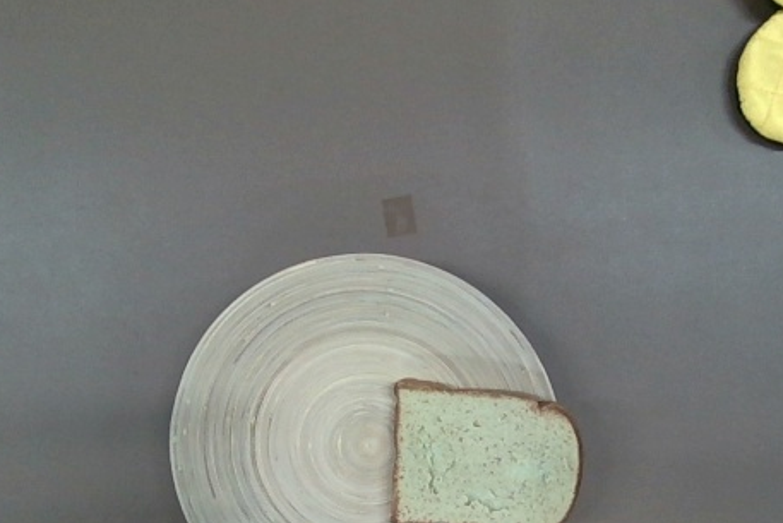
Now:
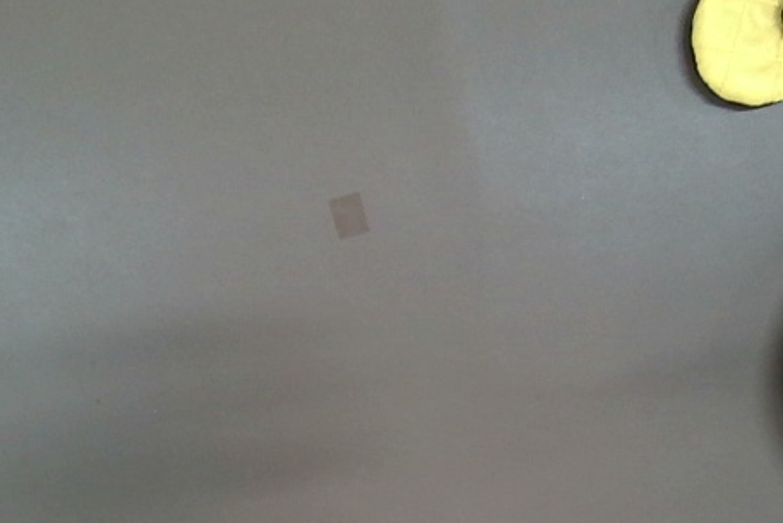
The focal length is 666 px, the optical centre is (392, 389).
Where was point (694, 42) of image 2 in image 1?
[739, 82]
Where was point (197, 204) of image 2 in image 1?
[256, 191]
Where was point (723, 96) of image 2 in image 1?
[764, 134]
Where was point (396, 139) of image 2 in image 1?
[451, 148]
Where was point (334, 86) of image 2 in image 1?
[398, 94]
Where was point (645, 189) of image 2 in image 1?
[684, 216]
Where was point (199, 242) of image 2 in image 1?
[253, 227]
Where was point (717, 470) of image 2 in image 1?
[740, 503]
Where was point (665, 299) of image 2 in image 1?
[698, 324]
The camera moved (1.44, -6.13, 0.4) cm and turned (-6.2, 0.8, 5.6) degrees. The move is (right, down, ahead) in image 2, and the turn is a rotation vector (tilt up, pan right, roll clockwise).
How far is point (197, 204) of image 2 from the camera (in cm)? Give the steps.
Match in image 1: (256, 191)
Lens distortion: small
Without the rotation = (256, 191) rotated by (6.2, -0.8, -5.6) degrees = (218, 125)
Shift in y = 125 - 204 = -79 px
Pixels from centre = 125 - 389 = -264 px
Depth = (focal length * move down - pixels from centre * move ahead) / shift = (666 * (-6.13) - (-264) * 0.4) / (-79) = (-4082.58 - (-105.6)) / (-79) = -3976.98 / (-79) = 50.3 cm
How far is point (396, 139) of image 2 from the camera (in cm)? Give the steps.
Match in image 1: (451, 148)
Lens distortion: small
Without the rotation = (451, 148) rotated by (6.2, -0.8, -5.6) degrees = (416, 59)
Shift in y = 59 - 139 = -80 px
Pixels from centre = 59 - 389 = -330 px
Depth = (focal length * move down - pixels from centre * move ahead) / shift = (666 * (-6.13) - (-330) * 0.4) / (-80) = (-4082.58 - (-132)) / (-80) = -3950.58 / (-80) = 49.4 cm
